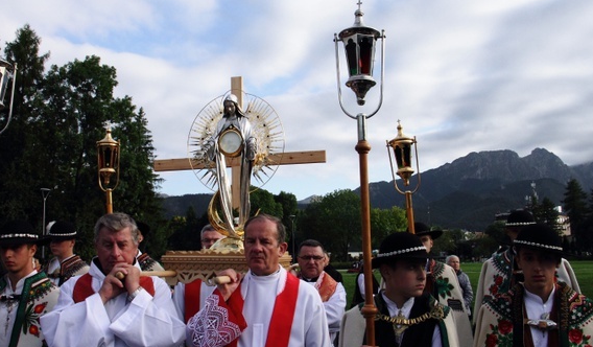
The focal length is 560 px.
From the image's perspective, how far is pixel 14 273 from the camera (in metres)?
4.42

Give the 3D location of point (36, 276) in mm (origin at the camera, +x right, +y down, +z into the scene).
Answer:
(-2049, 809, 4392)

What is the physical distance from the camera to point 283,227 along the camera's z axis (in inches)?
147

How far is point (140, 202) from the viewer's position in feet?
102

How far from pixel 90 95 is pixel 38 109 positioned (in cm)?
271

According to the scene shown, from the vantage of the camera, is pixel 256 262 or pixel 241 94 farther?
pixel 241 94

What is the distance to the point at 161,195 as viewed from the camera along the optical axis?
49.4m

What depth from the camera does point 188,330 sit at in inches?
140

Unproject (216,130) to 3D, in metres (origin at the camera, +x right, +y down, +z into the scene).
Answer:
(-1.06, -0.57, 7.44)

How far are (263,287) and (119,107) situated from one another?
94.6 feet

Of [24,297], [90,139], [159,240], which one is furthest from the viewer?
[159,240]

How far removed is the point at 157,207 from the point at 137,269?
1412 inches

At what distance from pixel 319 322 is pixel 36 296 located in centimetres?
222

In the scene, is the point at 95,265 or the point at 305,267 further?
the point at 305,267

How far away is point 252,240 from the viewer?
368 cm

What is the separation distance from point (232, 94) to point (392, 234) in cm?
455

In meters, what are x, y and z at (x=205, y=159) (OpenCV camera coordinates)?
(-1.24, -0.19, 7.60)

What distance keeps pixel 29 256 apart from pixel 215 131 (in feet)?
11.1

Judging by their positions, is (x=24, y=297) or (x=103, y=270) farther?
(x=24, y=297)

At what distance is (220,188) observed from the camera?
7.31 meters

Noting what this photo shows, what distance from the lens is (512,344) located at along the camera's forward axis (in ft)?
12.8

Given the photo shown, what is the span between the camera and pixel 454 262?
10067 mm

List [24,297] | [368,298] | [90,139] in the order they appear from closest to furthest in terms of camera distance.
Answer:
1. [368,298]
2. [24,297]
3. [90,139]
